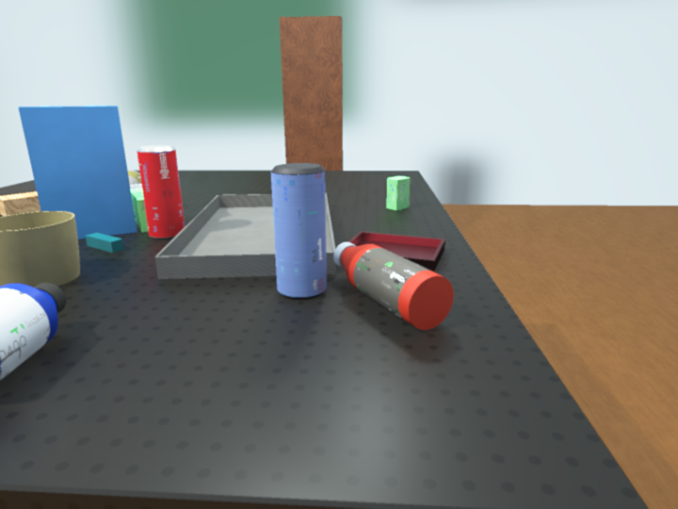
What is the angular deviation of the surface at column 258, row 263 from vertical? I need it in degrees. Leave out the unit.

0

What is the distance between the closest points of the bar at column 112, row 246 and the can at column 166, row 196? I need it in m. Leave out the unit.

0.051

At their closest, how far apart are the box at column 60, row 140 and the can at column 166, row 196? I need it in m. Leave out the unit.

0.032

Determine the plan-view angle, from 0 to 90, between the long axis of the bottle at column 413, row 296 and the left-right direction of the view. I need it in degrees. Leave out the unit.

61

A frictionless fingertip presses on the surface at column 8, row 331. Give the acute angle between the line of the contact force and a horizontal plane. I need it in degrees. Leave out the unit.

25

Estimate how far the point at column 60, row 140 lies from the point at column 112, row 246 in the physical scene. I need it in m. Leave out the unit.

0.171

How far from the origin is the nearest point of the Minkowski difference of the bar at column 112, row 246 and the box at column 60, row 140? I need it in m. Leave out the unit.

0.033

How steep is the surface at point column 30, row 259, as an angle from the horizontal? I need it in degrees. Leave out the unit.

85

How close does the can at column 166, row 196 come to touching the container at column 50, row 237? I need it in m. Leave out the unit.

0.125

